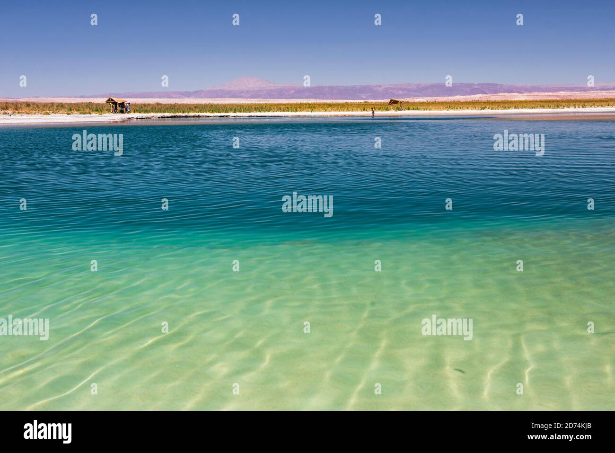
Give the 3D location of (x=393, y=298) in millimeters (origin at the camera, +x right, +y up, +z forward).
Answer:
(1573, -1310, 8438)

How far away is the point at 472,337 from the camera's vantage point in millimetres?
6973

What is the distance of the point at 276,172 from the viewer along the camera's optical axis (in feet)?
77.8

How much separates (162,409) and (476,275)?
6.59 metres

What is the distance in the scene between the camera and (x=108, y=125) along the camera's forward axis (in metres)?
75.6

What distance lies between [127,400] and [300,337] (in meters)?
2.58

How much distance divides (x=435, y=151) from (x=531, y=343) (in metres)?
26.4

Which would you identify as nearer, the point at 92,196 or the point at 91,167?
the point at 92,196

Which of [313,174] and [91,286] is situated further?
[313,174]

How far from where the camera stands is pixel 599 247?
1086cm

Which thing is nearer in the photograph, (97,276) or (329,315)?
(329,315)

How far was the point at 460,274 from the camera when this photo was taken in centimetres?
949

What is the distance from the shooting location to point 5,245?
11.6 metres

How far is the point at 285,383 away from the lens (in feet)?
19.4

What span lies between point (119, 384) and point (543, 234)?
35.0 ft

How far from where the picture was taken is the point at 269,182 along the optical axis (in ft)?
67.9

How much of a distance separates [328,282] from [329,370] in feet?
10.3

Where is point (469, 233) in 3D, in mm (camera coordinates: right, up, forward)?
(4292, -189, 12305)

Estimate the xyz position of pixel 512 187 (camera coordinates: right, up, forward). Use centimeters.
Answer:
(813, 156, 1836)

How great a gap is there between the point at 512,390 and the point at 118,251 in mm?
8984

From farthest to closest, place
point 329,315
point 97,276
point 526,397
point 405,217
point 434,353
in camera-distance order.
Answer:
point 405,217, point 97,276, point 329,315, point 434,353, point 526,397

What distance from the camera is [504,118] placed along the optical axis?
2933 inches

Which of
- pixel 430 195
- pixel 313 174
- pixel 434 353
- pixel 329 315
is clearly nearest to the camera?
pixel 434 353
